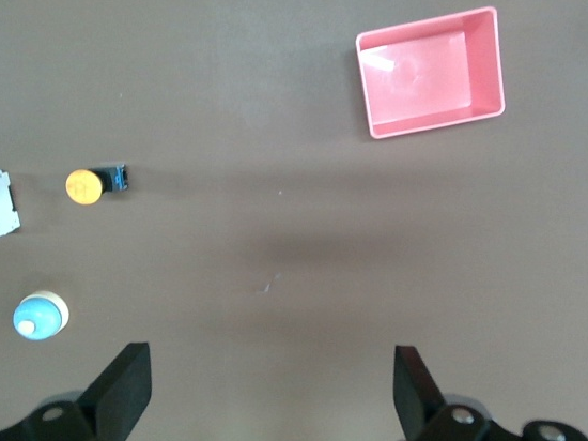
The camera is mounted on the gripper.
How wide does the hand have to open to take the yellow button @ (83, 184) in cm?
About 4 cm across.
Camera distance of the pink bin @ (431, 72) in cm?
Maybe 50 cm.
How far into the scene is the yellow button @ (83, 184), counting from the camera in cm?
About 46 cm.
